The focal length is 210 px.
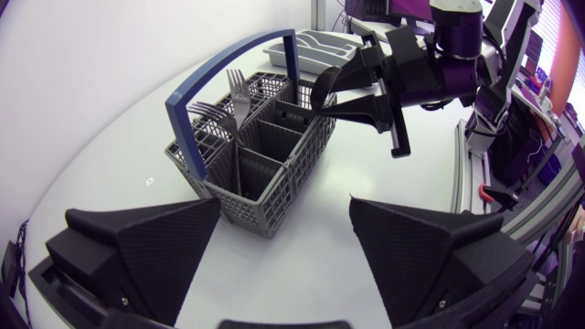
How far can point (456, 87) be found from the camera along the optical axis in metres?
0.156

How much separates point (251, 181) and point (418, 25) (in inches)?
70.92

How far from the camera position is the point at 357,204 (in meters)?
0.097

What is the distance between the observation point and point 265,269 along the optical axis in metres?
0.241

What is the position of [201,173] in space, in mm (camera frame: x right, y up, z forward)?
(-81, -23, 192)

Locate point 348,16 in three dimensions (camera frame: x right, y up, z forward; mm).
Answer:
(461, 943, 1208)

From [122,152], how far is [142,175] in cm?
13.4

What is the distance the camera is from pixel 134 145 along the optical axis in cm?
42.0

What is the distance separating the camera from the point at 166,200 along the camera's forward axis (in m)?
0.316

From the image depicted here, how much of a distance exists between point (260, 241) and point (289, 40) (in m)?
0.288

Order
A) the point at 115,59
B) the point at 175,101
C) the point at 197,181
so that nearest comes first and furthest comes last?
the point at 175,101, the point at 197,181, the point at 115,59

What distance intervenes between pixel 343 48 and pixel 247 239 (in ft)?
2.170

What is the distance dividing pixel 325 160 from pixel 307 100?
0.356 ft

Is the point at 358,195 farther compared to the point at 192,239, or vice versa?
the point at 358,195

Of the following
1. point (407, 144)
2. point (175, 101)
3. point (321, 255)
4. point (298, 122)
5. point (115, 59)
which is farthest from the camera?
point (115, 59)

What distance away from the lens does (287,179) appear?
0.218m

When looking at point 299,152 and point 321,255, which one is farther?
point 321,255

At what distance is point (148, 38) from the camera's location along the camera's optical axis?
51.1 cm

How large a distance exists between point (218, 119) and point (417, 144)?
1.260 ft

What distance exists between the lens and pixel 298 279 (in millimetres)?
229

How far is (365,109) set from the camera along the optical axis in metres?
0.202

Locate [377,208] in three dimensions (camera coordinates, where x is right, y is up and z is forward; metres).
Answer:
(0.039, -0.025, 0.079)

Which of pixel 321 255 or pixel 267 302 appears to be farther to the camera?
pixel 321 255
